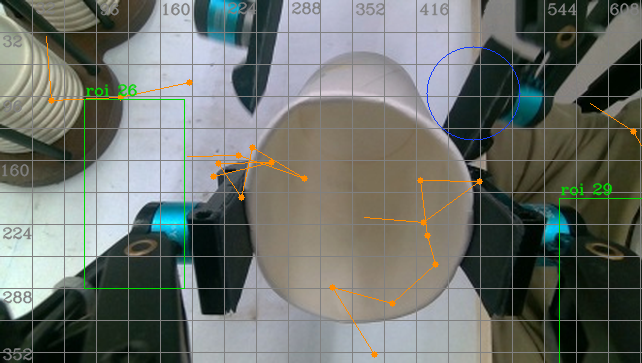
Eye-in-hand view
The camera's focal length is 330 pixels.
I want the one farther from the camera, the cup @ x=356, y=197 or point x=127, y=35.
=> Point x=127, y=35.
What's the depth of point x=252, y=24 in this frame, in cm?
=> 10.2 centimetres.
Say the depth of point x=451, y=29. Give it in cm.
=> 26.0 centimetres.
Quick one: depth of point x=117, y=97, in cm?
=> 23.1 centimetres.
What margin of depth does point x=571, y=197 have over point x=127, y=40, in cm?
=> 3.8 centimetres.
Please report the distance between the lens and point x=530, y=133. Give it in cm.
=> 32.1 centimetres.
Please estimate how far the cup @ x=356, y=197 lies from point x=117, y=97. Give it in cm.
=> 20.2 centimetres.
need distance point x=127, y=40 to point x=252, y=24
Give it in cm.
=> 20.2 centimetres.
